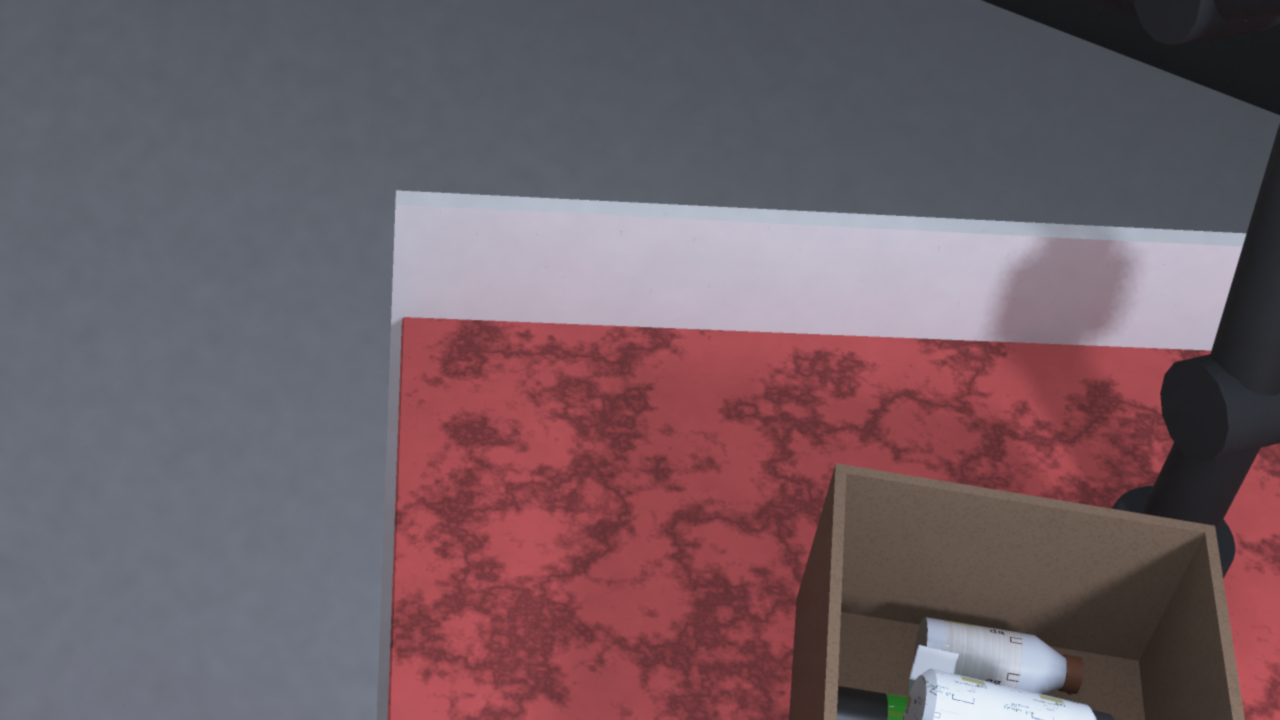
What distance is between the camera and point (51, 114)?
312.3 cm

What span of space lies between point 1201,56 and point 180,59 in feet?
6.350

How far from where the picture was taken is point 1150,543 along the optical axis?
144.3 cm

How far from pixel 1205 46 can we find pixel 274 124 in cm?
178.0

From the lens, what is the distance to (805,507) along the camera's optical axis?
162.6cm

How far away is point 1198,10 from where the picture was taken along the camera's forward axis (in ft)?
4.629

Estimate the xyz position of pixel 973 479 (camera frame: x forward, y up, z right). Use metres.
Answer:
(1.675, -0.109, 0.304)

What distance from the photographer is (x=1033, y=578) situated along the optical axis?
1.487m

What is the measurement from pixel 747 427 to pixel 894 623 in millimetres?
245

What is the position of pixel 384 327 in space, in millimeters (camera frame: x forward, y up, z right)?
(2852, 50, -396)

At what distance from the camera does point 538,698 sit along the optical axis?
4.748 ft

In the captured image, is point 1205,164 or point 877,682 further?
point 1205,164

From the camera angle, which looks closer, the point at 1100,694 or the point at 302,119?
the point at 1100,694

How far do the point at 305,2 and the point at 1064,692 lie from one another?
7.756ft

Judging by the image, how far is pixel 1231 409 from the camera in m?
1.445

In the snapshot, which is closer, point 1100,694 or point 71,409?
point 1100,694

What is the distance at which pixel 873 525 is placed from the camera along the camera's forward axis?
1.464 meters
